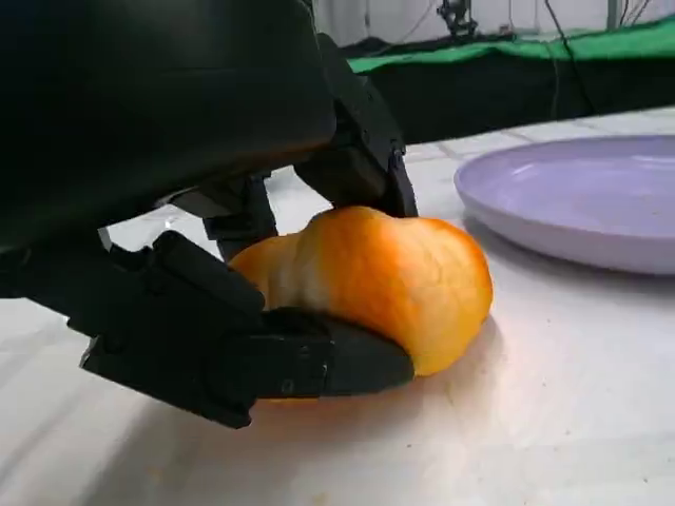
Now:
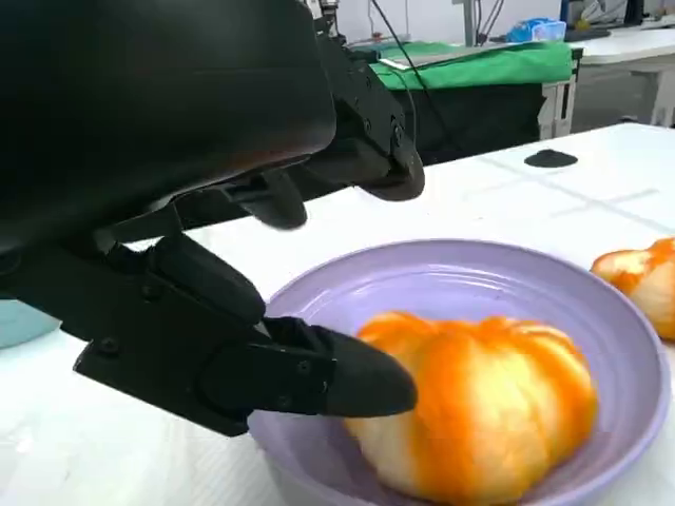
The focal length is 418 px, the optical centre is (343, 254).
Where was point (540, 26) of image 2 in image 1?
out of view
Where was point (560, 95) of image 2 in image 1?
out of view
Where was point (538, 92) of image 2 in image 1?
out of view
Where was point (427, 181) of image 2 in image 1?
[580, 132]
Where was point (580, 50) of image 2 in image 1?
out of view
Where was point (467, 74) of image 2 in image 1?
[620, 45]
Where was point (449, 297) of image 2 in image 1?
[637, 187]
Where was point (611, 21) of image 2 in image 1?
out of view
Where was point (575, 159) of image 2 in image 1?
out of view
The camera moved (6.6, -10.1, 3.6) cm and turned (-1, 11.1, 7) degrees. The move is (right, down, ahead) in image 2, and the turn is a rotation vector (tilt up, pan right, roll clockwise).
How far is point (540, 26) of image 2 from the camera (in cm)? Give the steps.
In image 1: out of view, so can't triangulate
Estimated depth ≈ 108.9 cm
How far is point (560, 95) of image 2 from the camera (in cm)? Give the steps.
In image 1: out of view, so can't triangulate
Estimated depth ≈ 83.1 cm
